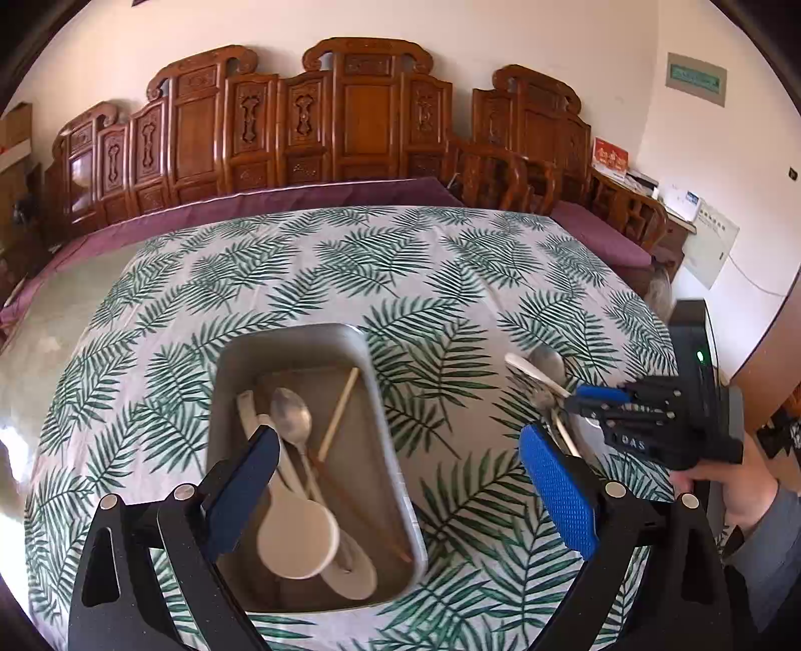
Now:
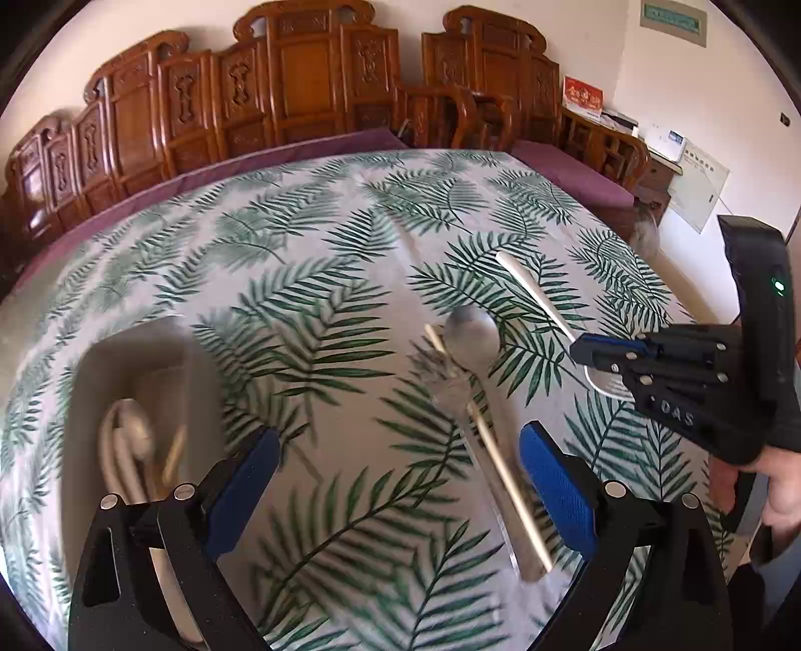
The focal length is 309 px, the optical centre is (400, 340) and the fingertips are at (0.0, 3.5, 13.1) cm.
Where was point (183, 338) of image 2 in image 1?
[348, 344]
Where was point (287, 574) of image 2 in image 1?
[436, 529]
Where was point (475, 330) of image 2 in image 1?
[551, 363]
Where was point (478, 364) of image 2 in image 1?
[552, 385]
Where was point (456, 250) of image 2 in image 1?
[526, 303]
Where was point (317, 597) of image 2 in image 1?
[459, 545]
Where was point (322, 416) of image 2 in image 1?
[454, 414]
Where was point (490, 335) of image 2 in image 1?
[559, 367]
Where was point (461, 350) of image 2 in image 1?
[541, 376]
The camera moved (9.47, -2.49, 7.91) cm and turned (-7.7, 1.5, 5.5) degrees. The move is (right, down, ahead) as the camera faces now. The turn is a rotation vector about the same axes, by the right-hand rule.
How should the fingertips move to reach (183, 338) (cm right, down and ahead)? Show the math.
Match in image 1: (348, 344)
Lens distortion: too large to triangulate
Depth ≈ 17.9 cm
Right of the camera ≈ -15.3 cm
Down from the camera ≈ -0.2 cm
Offset = (right, down, depth) - fingertips = (-15.3, -0.2, 17.9) - (0.0, 3.5, 13.1) = (-15.3, -3.7, 4.8) cm
Between the fingers? no
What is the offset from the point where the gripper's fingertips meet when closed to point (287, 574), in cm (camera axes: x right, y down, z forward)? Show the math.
Match in image 1: (436, 529)
Lens distortion: too large to triangulate
Depth ≈ 12.6 cm
Right of the camera ≈ -6.3 cm
Down from the camera ≈ 13.0 cm
Offset = (right, down, depth) - fingertips = (-6.3, 13.0, 12.6) - (0.0, 3.5, 13.1) = (-6.3, 9.5, -0.5) cm
Between the fingers? no
